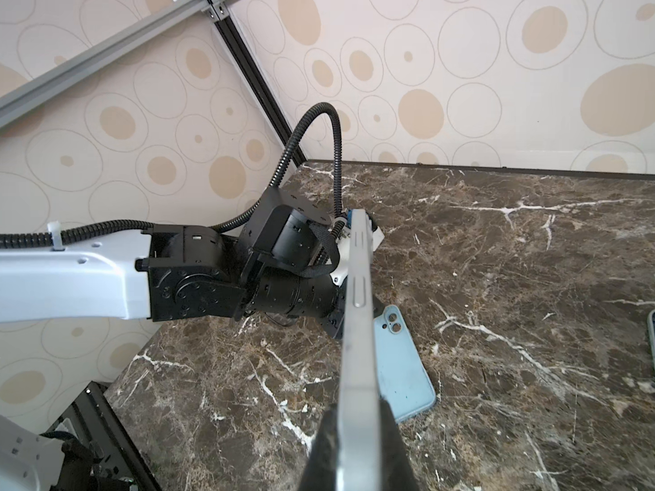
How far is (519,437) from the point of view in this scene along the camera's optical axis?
11.95 inches

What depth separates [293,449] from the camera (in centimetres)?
41.0

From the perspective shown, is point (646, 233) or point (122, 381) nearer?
point (646, 233)

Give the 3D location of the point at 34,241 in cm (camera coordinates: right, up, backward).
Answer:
(-21.6, 0.3, -24.7)

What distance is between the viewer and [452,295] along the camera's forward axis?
1.443 feet

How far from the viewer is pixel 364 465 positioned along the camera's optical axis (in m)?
0.061

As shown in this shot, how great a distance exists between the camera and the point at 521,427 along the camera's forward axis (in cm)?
30.7

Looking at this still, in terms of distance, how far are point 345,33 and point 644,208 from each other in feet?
1.916

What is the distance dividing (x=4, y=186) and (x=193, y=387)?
44.5 cm

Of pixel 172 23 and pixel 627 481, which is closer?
pixel 627 481

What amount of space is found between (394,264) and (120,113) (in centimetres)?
61.6

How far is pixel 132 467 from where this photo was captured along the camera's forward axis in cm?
50.8

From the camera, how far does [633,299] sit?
0.329 m

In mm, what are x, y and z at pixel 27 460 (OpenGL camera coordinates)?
(-311, -212, -349)

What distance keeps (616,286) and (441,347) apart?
0.235m

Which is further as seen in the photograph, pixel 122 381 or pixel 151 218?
pixel 151 218

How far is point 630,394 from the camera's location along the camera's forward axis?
0.922ft
